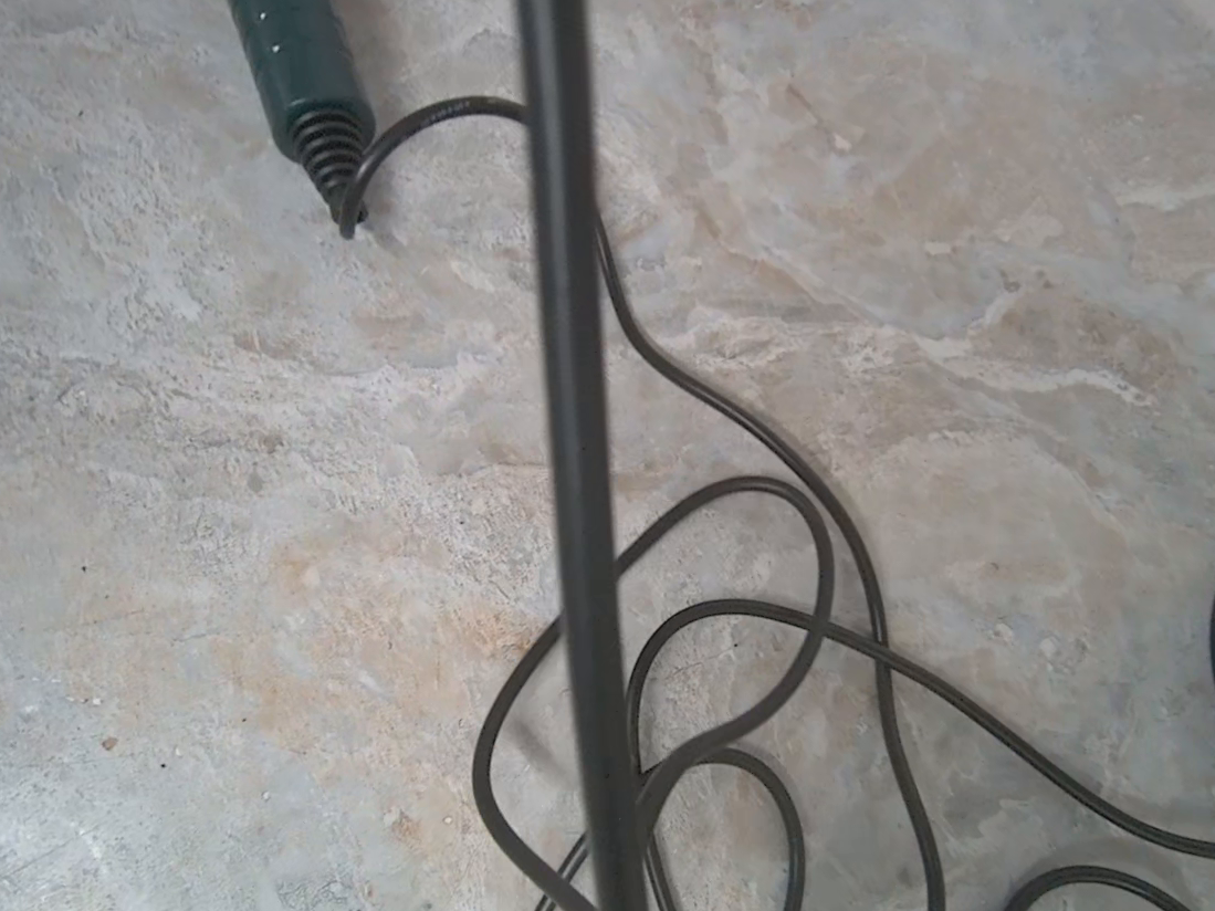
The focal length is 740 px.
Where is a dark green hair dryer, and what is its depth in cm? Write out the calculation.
Pixel: (320, 115)
Edges: (239, 32), (329, 0)
Apparent size = √((329 - 239)² + (32 - 0)²) = 96 px
Real size ≈ 3.1 cm
Depth = focal length × real size / apparent size = 740 × 3.1 / 96 = 23.9 cm
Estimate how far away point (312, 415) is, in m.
0.247
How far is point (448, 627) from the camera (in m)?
0.235
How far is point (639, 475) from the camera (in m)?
0.254
